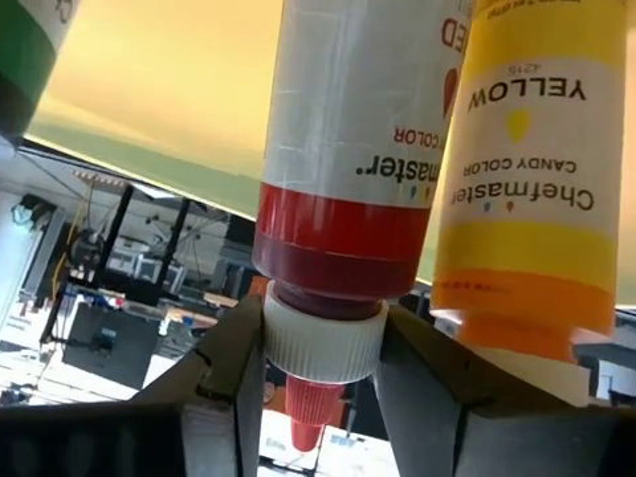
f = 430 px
<question>Compared with the spot at <72, 33>, is the spot at <44, 143> closer to the camera? Answer in JSON.</question>
<answer>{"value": false}</answer>
<question>Could you check which is nearer to the camera, the spot at <392, 96> or the spot at <453, 155>? Answer in JSON.</question>
<answer>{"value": "spot at <392, 96>"}</answer>
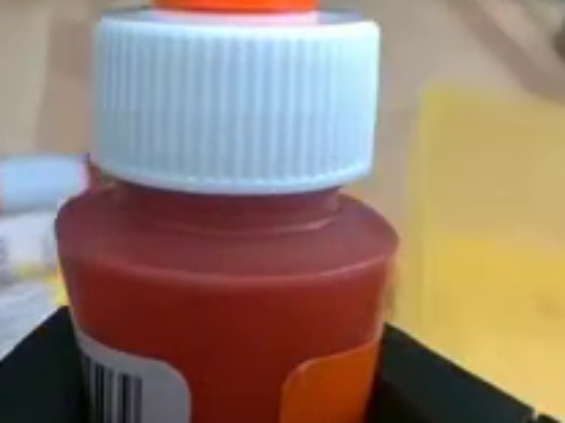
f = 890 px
<question>Compared with the spot at <364, 75>, is the spot at <511, 45> closer to the camera? Answer in JSON.</question>
<answer>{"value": false}</answer>
<question>Could you check which is nearer to the camera, the spot at <312, 195> or the spot at <495, 77>? Answer in JSON.</question>
<answer>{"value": "spot at <312, 195>"}</answer>
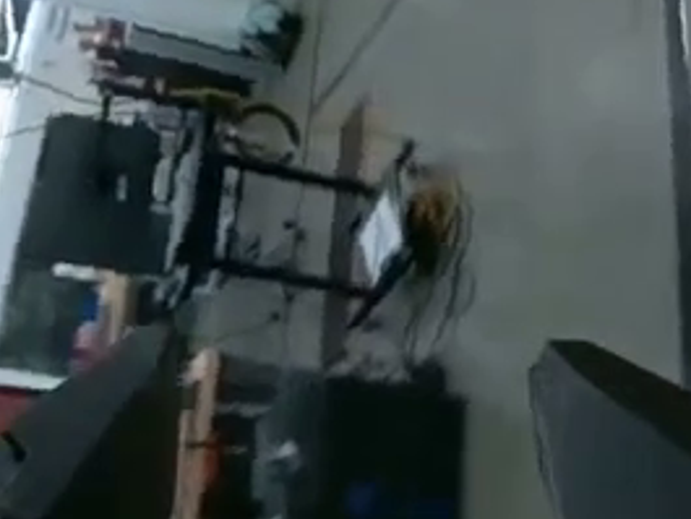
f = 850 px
<question>Compared with the spot at <82, 142>, is the spot at <645, 24> closer to the camera? Answer in JSON.</question>
<answer>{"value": true}</answer>
<question>Could you check which is nearer to the camera, the spot at <348, 243> or the spot at <32, 29>? Answer in JSON.</question>
<answer>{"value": "spot at <348, 243>"}</answer>
